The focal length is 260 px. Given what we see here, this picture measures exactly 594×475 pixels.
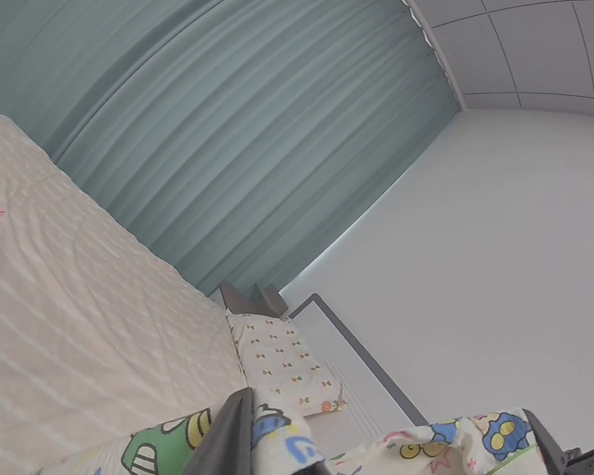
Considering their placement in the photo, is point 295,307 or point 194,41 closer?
point 194,41

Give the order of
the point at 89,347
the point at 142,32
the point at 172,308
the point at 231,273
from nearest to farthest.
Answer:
the point at 89,347 → the point at 172,308 → the point at 142,32 → the point at 231,273

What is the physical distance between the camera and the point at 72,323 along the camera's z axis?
451 millimetres

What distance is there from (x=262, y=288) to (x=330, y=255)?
54.1cm

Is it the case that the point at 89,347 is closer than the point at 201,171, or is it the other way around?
the point at 89,347

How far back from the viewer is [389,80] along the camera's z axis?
172.0cm

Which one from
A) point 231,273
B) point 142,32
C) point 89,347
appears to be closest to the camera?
point 89,347

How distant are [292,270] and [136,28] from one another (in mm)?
1832

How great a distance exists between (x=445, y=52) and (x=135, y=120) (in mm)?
2312

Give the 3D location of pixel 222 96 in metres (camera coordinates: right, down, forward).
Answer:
(-0.397, -0.809, 1.350)

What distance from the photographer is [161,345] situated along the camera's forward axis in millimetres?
699

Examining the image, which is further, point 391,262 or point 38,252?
point 391,262

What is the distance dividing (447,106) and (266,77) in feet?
5.166

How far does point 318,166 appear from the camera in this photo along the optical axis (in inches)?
67.70

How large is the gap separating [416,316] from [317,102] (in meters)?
1.342

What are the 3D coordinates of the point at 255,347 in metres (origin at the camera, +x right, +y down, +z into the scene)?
(-0.182, 0.505, 1.122)

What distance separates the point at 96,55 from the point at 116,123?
416 millimetres

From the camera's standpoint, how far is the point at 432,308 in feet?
3.594

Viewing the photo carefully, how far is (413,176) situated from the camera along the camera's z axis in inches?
74.34

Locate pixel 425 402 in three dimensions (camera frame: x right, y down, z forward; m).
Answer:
(0.490, 0.581, 0.808)

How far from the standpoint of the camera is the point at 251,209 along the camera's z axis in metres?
1.634

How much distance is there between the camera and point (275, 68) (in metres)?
1.410

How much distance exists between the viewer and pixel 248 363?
102.7 centimetres
